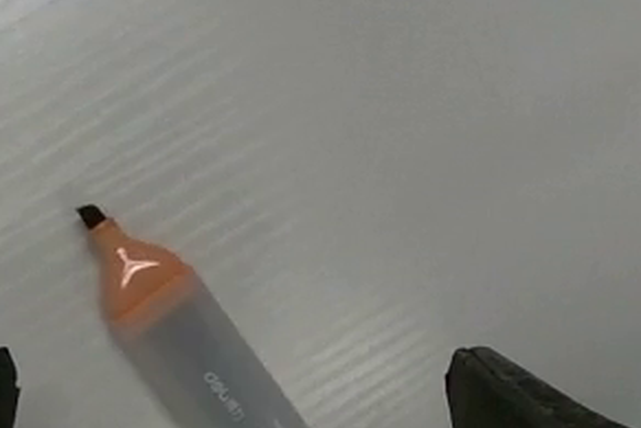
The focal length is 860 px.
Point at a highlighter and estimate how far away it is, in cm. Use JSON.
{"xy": [183, 345], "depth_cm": 19.9}
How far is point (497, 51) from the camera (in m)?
0.220
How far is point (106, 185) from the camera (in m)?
0.193
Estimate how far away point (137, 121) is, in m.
0.195
